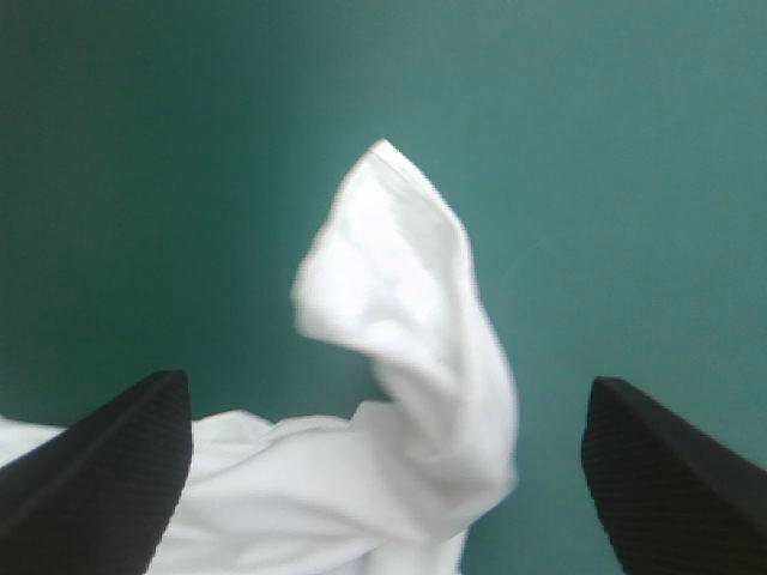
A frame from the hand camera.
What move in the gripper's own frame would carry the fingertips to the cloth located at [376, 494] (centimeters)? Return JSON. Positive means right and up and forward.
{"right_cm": -0.5, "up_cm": -14.6, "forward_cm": 13.8}

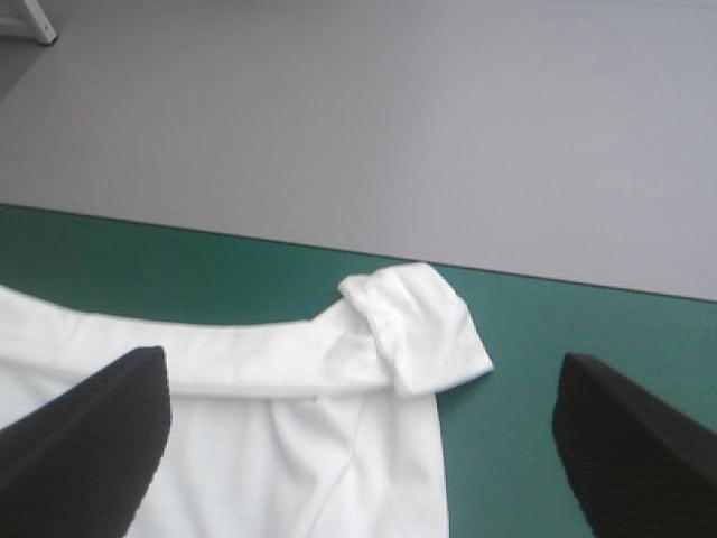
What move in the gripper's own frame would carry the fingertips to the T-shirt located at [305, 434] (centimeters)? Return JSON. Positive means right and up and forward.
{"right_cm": -3.4, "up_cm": -16.0, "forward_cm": 17.8}

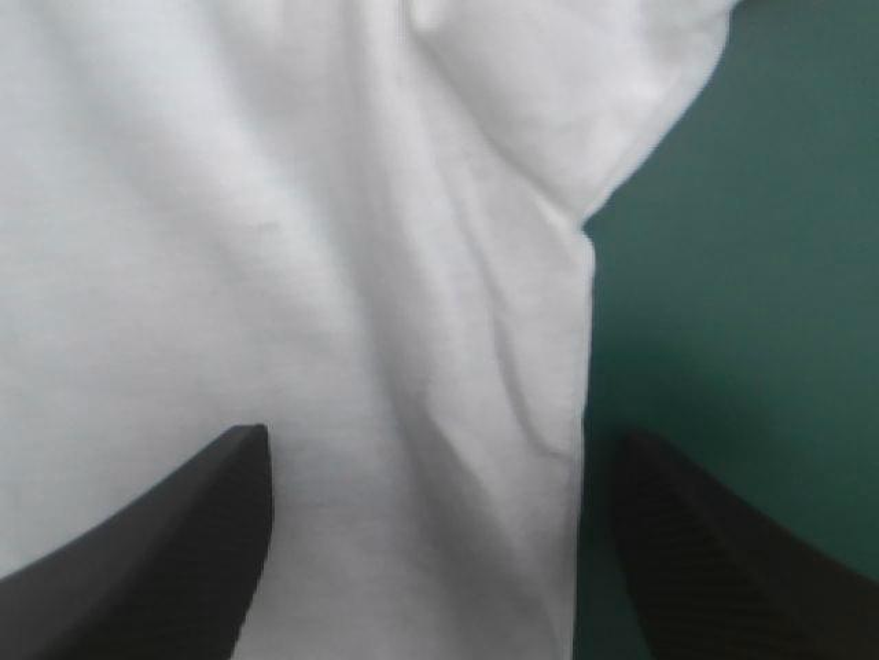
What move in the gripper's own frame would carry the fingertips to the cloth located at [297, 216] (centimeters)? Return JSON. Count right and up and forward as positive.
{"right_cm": -2.7, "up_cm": 4.4, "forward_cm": 1.7}

